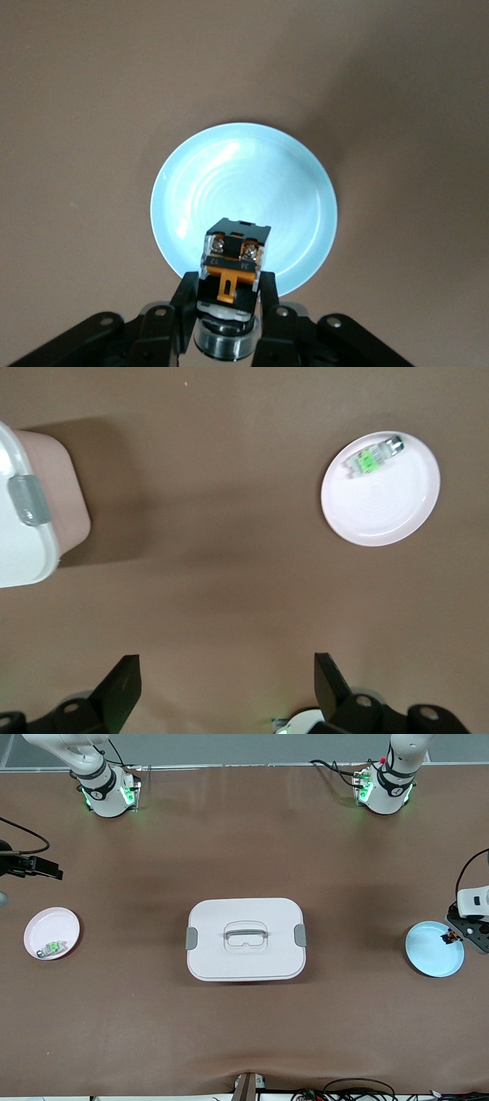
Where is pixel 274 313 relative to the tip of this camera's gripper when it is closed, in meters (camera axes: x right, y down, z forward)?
(0.021, -0.012, -0.048)

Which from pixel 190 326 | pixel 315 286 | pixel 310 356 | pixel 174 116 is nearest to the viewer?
pixel 310 356

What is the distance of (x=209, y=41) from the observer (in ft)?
0.912

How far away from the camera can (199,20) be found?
10.81 inches

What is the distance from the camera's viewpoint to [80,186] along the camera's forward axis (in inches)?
12.58

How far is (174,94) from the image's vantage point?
0.954 feet

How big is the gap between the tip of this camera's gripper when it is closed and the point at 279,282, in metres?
0.160

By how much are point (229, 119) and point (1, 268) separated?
0.325 m

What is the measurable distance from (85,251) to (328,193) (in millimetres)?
276

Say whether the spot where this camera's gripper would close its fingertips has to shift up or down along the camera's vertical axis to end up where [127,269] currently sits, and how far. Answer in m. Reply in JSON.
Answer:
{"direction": "down", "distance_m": 0.032}

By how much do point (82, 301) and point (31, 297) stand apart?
6.5cm

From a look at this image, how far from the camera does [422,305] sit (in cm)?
31.5

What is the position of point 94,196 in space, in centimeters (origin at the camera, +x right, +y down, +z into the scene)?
(-16.5, 1.0, 32.1)

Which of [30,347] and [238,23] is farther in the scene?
[30,347]

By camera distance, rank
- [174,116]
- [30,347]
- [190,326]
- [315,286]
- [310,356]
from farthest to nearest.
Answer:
[30,347] → [315,286] → [174,116] → [190,326] → [310,356]

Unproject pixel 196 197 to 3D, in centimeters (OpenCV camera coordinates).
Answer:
(-5.2, 1.1, 30.4)

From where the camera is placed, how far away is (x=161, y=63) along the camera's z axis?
0.938 ft

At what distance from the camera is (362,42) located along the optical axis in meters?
0.267

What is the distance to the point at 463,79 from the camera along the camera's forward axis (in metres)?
0.266

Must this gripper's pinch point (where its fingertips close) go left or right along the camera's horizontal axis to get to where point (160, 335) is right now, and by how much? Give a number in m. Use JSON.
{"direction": "left", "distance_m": 0.018}

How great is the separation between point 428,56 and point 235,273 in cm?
26.3

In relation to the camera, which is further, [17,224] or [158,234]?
[17,224]

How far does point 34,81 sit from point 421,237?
0.426m

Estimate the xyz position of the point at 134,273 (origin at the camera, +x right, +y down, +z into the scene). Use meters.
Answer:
(-0.129, 0.100, 0.336)

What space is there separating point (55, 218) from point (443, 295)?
1.411 ft

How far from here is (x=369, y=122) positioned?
281 millimetres

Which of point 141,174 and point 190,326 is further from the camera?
point 141,174
